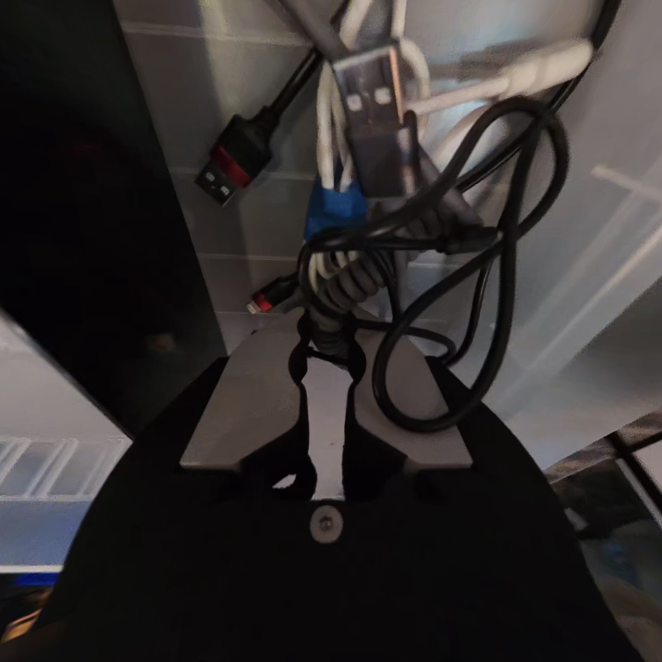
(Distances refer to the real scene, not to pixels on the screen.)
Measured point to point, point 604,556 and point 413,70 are 342.9 centimetres apart.
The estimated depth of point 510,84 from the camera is 7.1 centimetres.
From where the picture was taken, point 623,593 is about 20.7 centimetres away.
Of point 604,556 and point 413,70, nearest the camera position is point 413,70.
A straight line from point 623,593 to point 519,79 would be 33.8 centimetres long.
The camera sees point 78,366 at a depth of 6.4 centimetres.
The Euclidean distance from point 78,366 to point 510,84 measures 12.6 centimetres.
